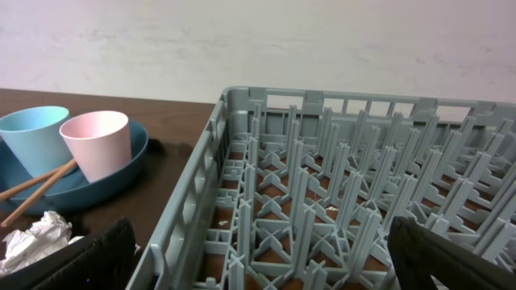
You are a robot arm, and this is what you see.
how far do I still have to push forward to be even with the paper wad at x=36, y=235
Approximately 111 mm.
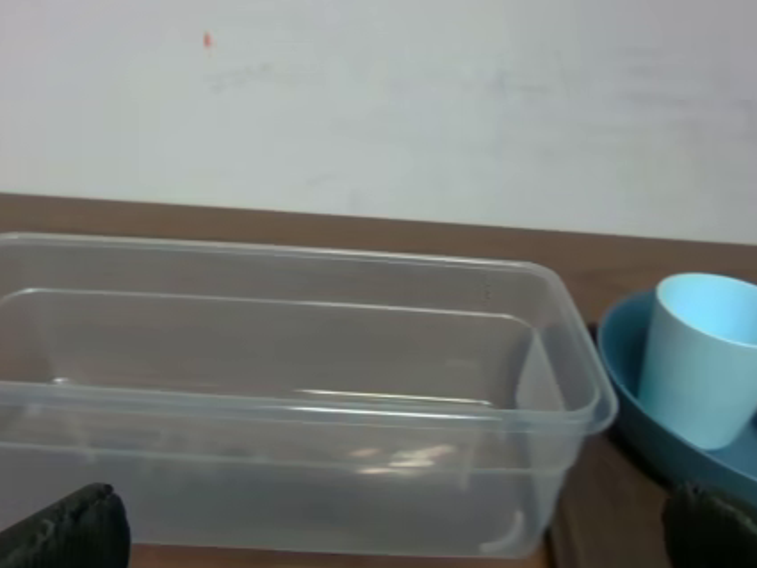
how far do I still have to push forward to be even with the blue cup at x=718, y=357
Approximately 179 mm.
